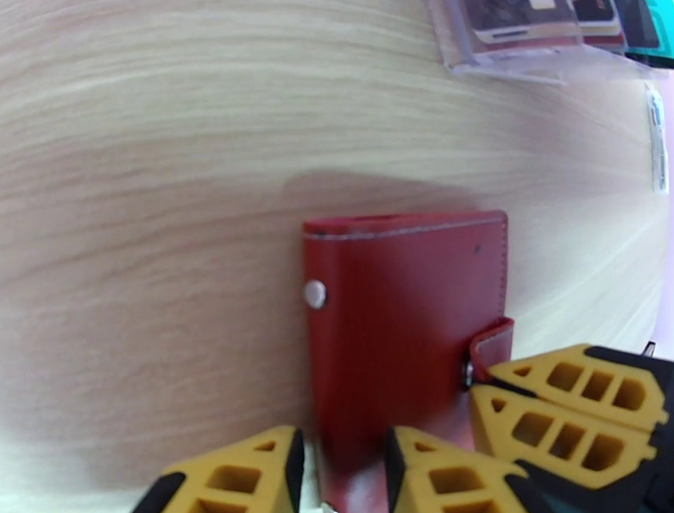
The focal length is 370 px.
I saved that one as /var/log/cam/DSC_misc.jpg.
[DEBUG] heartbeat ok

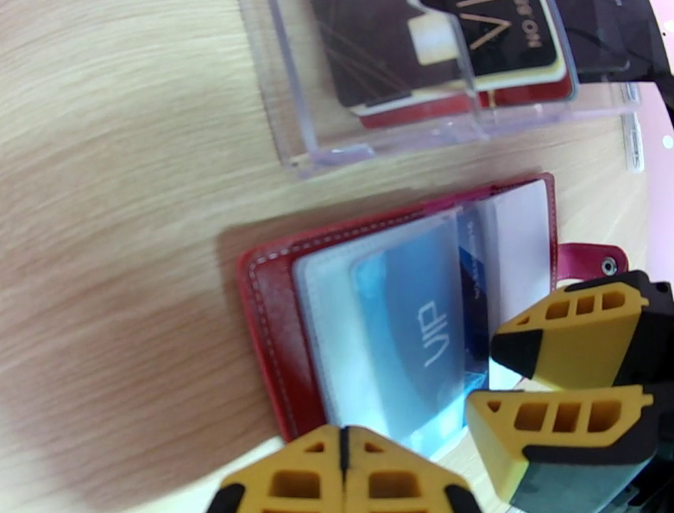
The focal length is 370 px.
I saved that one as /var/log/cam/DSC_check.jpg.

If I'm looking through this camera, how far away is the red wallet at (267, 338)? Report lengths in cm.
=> Approximately 8.8 centimeters
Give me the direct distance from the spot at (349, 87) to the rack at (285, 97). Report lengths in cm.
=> Approximately 1.6 centimeters
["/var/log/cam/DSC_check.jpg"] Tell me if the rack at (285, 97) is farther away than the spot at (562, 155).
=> Nope
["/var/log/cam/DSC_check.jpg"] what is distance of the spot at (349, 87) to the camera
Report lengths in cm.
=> Approximately 8.3 centimeters
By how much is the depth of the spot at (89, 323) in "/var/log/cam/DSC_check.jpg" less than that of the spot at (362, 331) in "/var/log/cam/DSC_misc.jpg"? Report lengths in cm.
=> 2.0 centimeters
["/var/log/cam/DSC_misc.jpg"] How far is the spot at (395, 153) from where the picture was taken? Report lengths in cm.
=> Approximately 10.0 centimeters
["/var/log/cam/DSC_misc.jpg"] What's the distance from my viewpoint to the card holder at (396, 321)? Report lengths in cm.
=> Approximately 9.1 centimeters
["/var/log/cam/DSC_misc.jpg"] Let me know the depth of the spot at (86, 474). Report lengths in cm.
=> Approximately 6.7 centimeters
